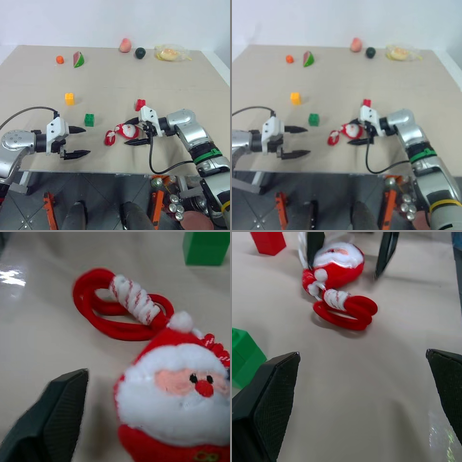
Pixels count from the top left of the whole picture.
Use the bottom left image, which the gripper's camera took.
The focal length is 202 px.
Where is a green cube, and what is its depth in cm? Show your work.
Location: (206, 247)
Endpoints: (183, 249), (227, 249)
Size in pixels = 227 - 183 = 44 px
Physical size ≈ 3.6 cm
Distance from the camera = focal length · physical size / size in pixels = 202 · 3.6 / 44 = 16.5 cm
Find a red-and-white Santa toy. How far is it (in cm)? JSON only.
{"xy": [181, 399], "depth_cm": 7.7}
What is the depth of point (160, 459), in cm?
7.5
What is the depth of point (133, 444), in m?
0.079
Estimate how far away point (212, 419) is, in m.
0.075
